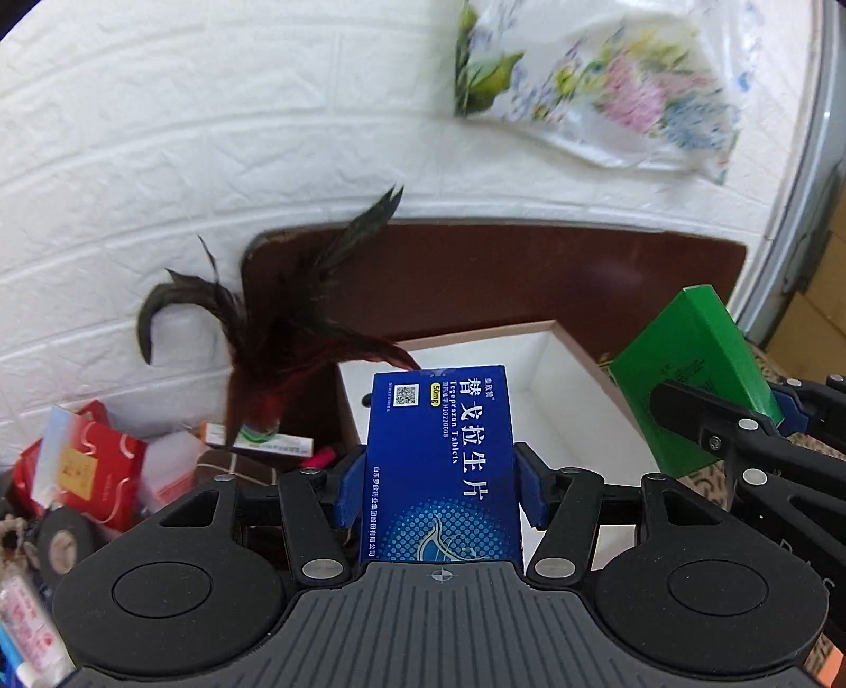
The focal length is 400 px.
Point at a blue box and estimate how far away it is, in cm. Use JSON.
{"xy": [442, 466], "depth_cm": 11.7}
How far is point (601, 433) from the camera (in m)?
0.404
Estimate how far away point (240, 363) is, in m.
0.272
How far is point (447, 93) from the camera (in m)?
0.271
